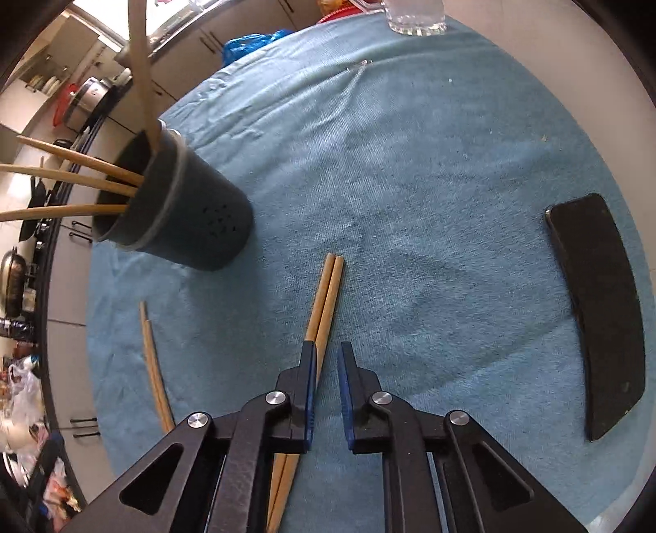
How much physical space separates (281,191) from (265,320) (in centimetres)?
9.5

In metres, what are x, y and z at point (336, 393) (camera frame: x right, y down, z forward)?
(0.008, 0.064, 0.138)

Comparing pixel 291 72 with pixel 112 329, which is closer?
pixel 291 72

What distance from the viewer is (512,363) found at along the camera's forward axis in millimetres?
106

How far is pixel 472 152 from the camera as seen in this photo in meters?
0.135

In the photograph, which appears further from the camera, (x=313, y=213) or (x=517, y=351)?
(x=313, y=213)

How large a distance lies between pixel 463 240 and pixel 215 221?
153 mm

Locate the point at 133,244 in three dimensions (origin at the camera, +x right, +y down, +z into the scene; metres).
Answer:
(-0.108, -0.022, 0.112)

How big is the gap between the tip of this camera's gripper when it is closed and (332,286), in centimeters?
4.0

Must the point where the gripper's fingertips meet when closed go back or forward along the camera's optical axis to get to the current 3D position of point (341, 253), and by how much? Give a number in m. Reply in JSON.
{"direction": "forward", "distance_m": 0.024}

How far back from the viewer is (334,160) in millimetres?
169

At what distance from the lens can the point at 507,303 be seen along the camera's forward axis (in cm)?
11.4

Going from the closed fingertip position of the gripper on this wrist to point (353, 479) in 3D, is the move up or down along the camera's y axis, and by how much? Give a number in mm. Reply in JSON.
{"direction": "down", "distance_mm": 86}

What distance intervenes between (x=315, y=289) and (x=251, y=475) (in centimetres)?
11.8

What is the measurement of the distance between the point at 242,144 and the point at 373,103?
5.05 inches

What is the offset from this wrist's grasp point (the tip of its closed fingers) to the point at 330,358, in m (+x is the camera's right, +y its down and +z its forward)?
(0.003, 0.007, 0.014)

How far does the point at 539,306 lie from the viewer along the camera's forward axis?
0.106m

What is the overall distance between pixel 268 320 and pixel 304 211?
78 millimetres

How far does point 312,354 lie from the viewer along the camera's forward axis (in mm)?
109

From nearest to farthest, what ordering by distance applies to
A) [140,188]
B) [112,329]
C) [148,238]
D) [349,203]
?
1. [140,188]
2. [148,238]
3. [349,203]
4. [112,329]

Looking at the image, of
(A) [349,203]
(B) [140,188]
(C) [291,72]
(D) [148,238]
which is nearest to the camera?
(B) [140,188]

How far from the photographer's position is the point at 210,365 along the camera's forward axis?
172 mm

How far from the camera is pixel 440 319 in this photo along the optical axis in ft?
0.415

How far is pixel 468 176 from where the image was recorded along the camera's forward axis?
0.134 meters

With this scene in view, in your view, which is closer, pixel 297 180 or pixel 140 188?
pixel 140 188

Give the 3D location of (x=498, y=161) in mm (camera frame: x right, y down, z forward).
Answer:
(120, -84, 127)

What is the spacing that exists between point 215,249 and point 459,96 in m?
0.231
